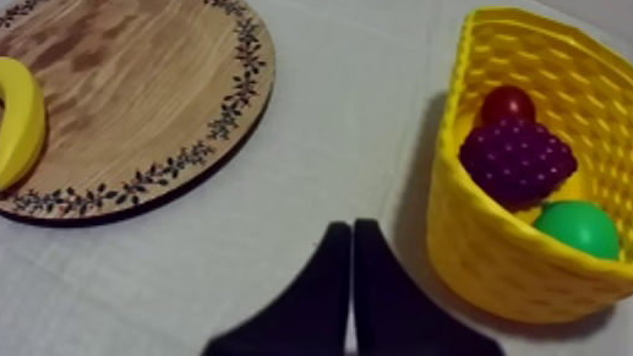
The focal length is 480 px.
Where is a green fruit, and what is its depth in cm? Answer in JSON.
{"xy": [573, 220], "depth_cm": 27.1}
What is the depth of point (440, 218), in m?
0.259
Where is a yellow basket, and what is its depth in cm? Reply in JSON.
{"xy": [518, 273], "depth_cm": 22.7}
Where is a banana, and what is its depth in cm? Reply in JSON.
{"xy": [4, 77], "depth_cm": 27.6}
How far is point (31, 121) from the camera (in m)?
0.256
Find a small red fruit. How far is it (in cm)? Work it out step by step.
Position in the image: (507, 103)
Edge pixels: (483, 105), (532, 102)
Span in pixels = sqrt((532 - 483)^2 + (105 - 102)^2) = 49 px
Real span: about 4.0 cm
Depth = focal length * real span / span in pixels = 480 * 4.0 / 49 = 39.2 cm
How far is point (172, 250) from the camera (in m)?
0.263
